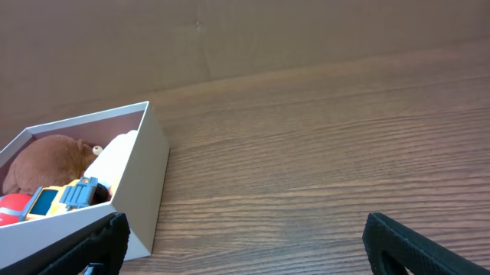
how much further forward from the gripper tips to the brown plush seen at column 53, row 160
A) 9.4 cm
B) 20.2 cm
B
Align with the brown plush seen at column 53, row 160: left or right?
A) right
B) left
B
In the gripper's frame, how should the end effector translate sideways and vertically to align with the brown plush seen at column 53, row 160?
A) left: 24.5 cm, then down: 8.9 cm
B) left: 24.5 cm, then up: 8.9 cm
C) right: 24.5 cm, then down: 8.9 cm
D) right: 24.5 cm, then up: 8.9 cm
A
